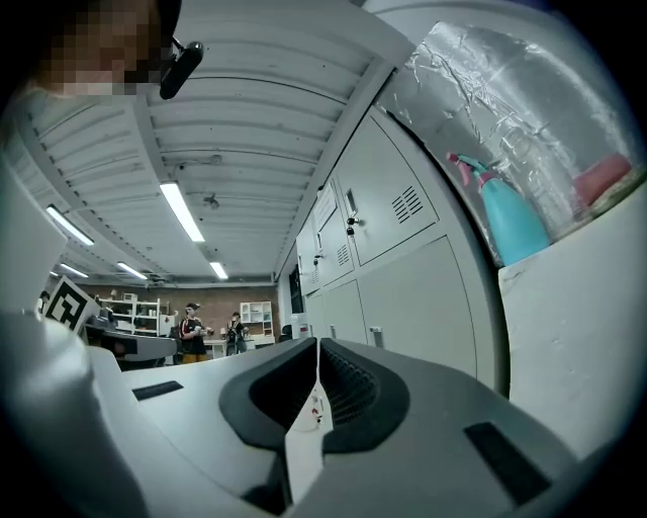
Give the depth of point [244, 285] relative to the camera. Tell me briefly. I'd say 4.59 meters.
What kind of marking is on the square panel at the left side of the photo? It has a blocky black and white pattern, like a printed marker code.
Between point [244, 285] and the lockers at [403, 262], what's the distance? Tell me briefly. Around 5.09 meters, point to point.
Can you tell how far the lockers at [403, 262] is from the camera? Tell me briefly. Close to 0.31 meters.
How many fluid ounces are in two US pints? 32 fluid ounces
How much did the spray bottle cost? The photo doesn't show a price, so I can't tell what the spray bottle cost.
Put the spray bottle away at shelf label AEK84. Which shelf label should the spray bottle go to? AEK84
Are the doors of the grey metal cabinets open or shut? Shut
